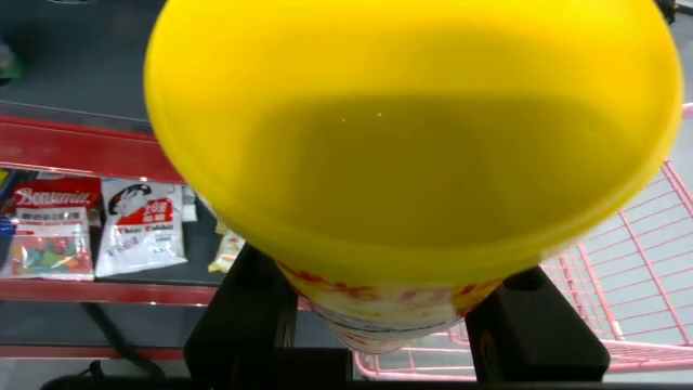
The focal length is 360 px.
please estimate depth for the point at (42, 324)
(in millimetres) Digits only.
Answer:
860
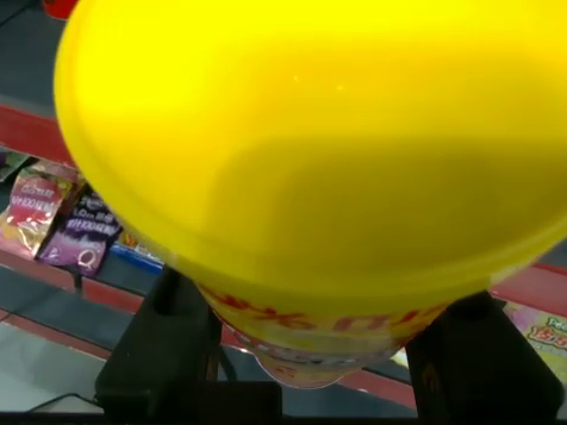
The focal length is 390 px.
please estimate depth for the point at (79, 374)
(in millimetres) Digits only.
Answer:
1038
